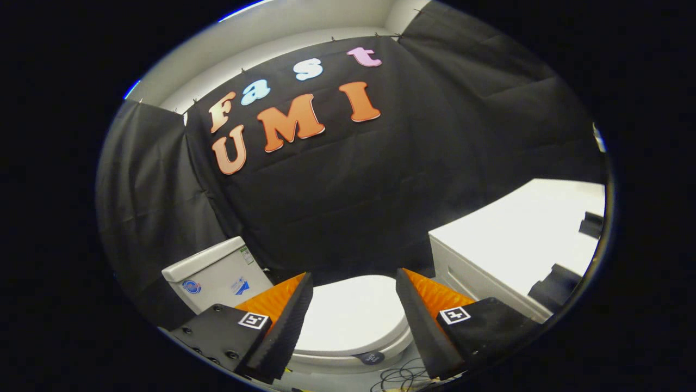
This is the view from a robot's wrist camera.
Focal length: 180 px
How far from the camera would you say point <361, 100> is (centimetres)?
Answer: 95.4 centimetres
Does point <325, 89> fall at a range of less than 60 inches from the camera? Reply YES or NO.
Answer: YES
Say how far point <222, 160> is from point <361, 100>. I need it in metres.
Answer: 1.178 metres
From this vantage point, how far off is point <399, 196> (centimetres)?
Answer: 108.6 centimetres
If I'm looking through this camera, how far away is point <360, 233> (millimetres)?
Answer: 1162 millimetres
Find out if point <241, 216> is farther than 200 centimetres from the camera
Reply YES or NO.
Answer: NO
